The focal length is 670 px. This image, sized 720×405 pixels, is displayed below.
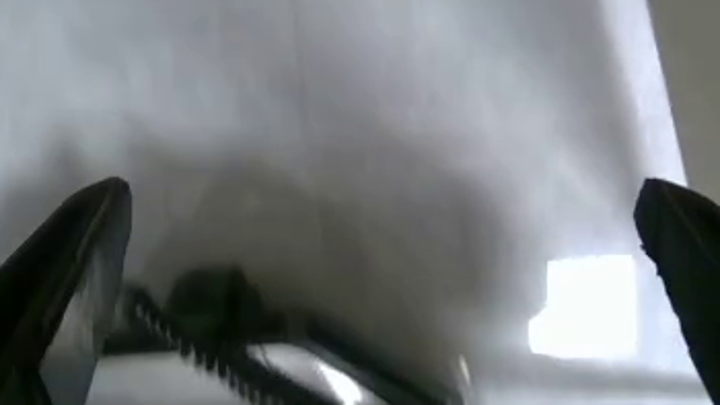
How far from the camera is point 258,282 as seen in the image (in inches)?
27.42

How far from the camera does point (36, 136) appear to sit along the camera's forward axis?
67.3cm

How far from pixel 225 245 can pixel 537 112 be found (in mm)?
339

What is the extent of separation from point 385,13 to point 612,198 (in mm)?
284

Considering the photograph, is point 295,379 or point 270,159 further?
point 270,159

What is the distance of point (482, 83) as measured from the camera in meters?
0.65

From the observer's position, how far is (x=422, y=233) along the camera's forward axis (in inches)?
26.80

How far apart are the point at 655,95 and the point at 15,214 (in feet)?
2.14

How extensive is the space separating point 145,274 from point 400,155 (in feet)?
0.96

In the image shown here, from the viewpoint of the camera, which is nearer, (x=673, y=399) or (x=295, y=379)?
(x=295, y=379)

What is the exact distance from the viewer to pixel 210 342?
44.0 centimetres

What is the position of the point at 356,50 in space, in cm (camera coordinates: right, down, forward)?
(-0.4, -14.7, 65.1)

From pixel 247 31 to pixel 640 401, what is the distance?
1.796 feet

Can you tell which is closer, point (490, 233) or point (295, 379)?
point (295, 379)

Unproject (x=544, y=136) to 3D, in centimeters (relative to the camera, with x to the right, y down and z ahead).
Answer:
(17.8, -6.4, 65.8)

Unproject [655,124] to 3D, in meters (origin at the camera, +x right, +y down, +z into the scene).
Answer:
(0.282, -0.075, 0.651)

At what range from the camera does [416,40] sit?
2.126ft

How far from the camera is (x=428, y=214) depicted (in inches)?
26.67

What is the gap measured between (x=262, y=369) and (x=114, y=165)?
13.29 inches

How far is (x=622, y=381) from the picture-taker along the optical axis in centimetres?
69.5

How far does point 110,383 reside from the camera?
0.45 m
